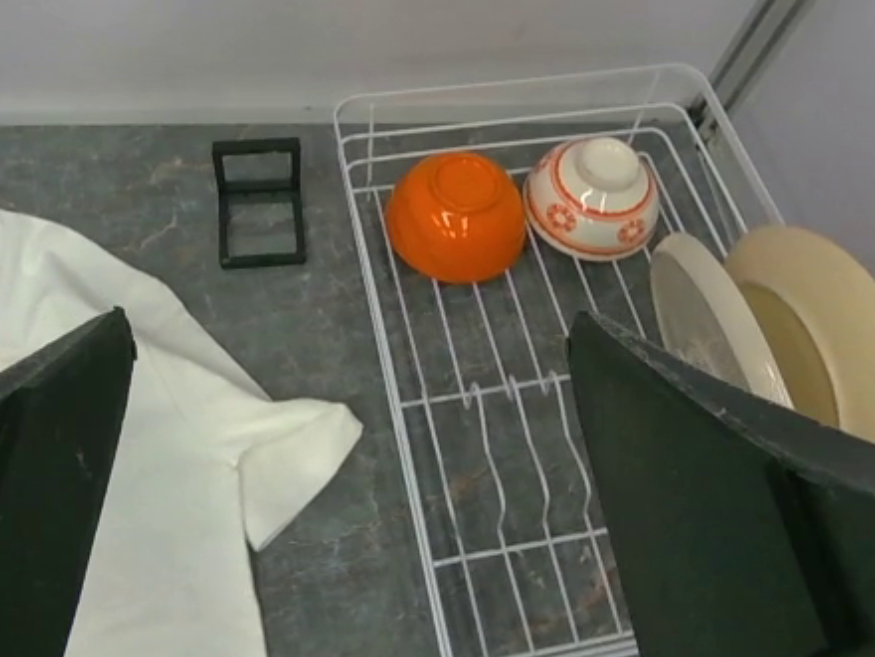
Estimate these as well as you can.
Figure out the distance from the fingertips to the orange bowl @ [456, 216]. About 44.7 centimetres.
